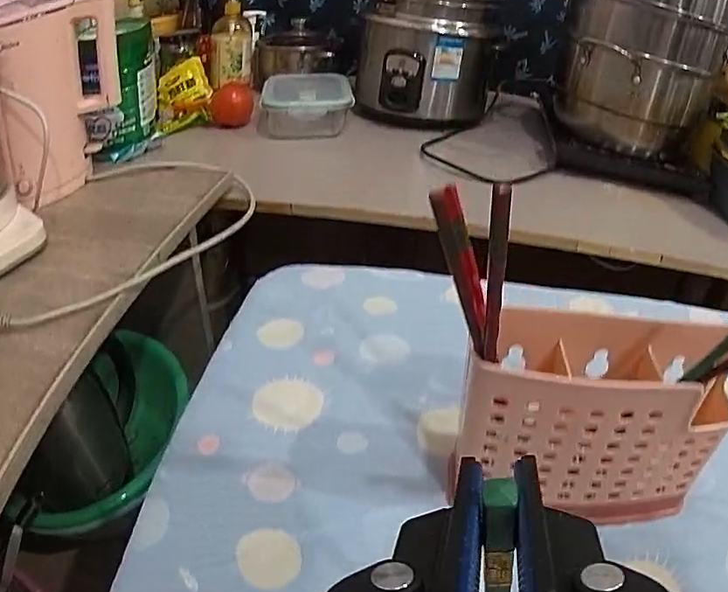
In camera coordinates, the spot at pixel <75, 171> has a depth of 62.4 cm.
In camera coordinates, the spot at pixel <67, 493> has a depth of 54.5 cm.
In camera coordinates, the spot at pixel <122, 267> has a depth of 49.3 cm.
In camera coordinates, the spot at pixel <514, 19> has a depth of 100.9 cm.
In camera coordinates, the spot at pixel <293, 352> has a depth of 50.4 cm.
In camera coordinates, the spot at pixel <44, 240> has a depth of 51.2 cm.
